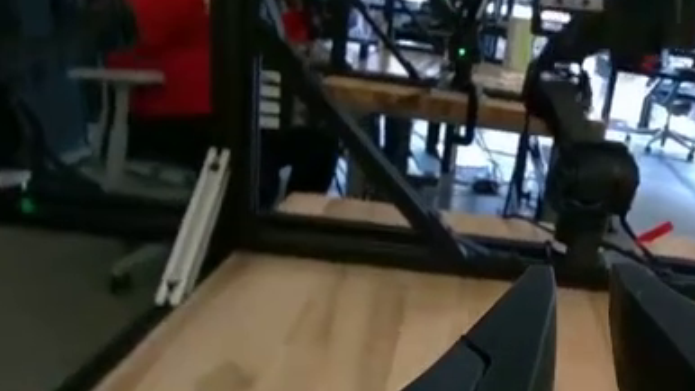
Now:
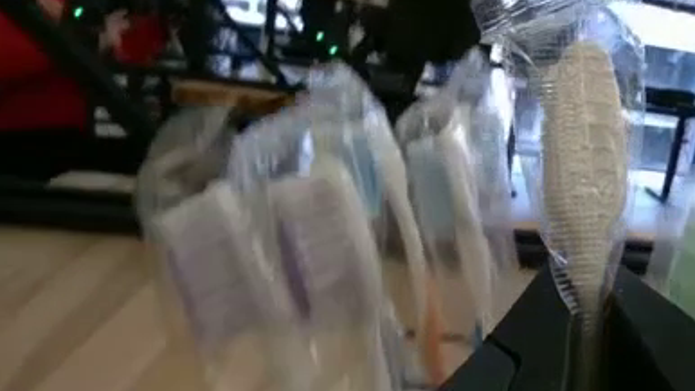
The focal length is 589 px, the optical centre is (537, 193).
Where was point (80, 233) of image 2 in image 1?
[332, 264]
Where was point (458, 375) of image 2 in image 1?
on the gripper
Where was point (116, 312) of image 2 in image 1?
[396, 351]
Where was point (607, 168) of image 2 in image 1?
moved
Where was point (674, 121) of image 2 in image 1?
out of view
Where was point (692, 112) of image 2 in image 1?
out of view
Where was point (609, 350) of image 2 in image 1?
on the gripper
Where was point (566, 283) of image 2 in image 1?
on the gripper
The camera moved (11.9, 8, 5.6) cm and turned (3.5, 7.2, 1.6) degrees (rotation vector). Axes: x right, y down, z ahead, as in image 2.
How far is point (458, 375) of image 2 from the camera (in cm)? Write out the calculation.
In image 1: it moves with the camera, so can't triangulate
Depth: about 6.5 cm
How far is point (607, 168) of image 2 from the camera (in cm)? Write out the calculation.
In image 1: it moved, so can't triangulate
Depth: about 10.3 cm
